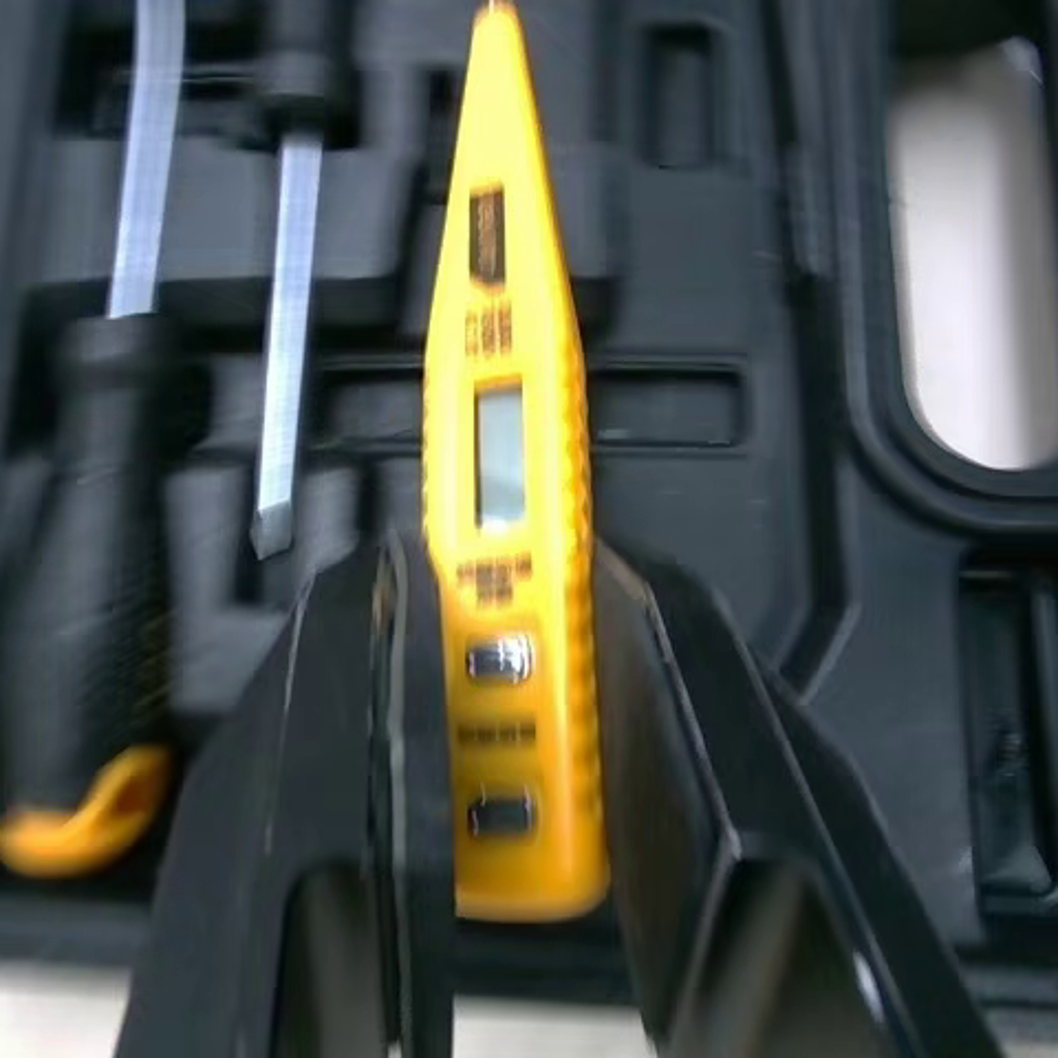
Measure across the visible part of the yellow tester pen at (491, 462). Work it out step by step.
Physical size ≈ 1.8 cm
Edge pixels: (424, 466), (587, 458)
Size in pixels = √((587 − 424)² + (466 − 458)²) = 163 px
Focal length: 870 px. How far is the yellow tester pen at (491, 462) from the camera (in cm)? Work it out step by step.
Distance from the camera = focal length × physical size / size in pixels = 870 × 1.8 / 163 = 9.6 cm
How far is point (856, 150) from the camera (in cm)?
13.1
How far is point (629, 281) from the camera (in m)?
0.133
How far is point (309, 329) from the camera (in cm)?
13.1
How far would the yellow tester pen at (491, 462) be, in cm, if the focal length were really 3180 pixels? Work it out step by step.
Distance from the camera = focal length × physical size / size in pixels = 3180 × 1.8 / 163 = 35.1 cm
